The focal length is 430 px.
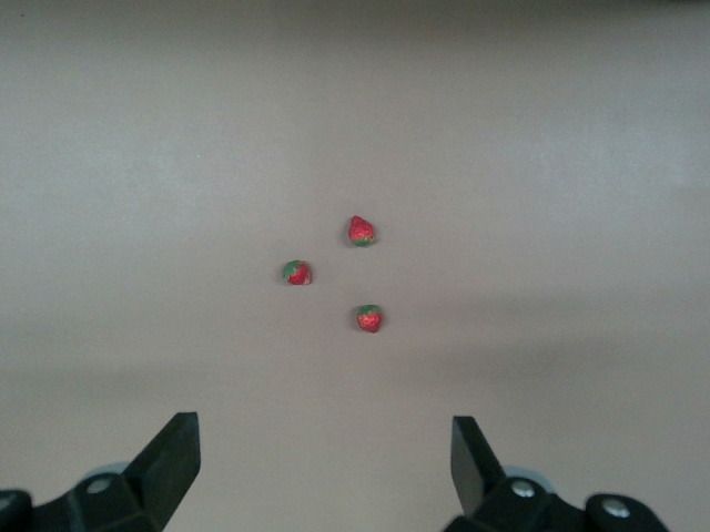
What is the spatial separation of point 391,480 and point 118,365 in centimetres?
40.4

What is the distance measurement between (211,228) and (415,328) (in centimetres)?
29.7

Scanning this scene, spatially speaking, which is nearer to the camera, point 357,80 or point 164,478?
point 164,478

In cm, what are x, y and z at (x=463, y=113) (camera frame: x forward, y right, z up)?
(54.2, 13.3, 19.6)

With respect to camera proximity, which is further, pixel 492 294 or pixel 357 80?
pixel 492 294

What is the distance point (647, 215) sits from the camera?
0.564m

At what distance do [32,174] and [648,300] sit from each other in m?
0.822

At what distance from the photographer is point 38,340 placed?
0.562 m

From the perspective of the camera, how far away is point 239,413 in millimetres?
581

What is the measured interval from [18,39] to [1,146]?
0.131m

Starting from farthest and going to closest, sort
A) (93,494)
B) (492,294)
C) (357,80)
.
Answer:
1. (492,294)
2. (357,80)
3. (93,494)

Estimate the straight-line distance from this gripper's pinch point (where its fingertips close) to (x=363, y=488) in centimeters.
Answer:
50.1

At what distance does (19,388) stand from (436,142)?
0.640m

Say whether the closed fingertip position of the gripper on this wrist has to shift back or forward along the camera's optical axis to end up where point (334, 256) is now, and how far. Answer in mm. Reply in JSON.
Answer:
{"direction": "forward", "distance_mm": 396}

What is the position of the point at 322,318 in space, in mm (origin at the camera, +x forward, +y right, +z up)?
(569, -47, -67)

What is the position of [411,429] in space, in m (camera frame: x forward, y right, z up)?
(0.590, 0.073, -0.223)

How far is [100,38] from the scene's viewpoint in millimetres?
521

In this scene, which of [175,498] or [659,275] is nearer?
[175,498]

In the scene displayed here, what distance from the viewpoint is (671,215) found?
565mm

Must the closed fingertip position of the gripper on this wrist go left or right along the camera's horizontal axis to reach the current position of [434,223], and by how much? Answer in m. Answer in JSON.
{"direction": "right", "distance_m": 0.110}

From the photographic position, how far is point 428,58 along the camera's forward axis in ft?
1.749

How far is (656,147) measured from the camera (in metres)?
0.553

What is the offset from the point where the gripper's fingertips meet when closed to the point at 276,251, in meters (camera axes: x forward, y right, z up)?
(0.393, -0.094, 0.081)

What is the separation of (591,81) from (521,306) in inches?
11.87

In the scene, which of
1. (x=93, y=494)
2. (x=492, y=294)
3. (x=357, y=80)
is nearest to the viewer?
(x=93, y=494)

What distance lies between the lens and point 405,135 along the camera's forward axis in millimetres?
544

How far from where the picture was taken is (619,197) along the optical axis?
0.560m
